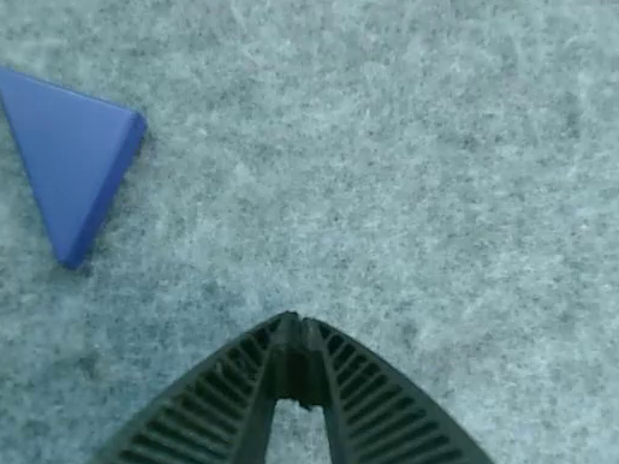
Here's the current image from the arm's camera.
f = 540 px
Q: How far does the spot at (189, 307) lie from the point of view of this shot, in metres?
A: approx. 0.148 m
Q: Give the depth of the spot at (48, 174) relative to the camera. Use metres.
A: approx. 0.150 m
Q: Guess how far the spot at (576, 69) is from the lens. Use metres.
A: approx. 0.155 m
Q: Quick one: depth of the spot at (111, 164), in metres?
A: approx. 0.150 m
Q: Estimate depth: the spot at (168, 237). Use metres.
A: approx. 0.153 m
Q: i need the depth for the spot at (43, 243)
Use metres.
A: approx. 0.156 m
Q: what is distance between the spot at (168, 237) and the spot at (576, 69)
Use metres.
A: approx. 0.127 m
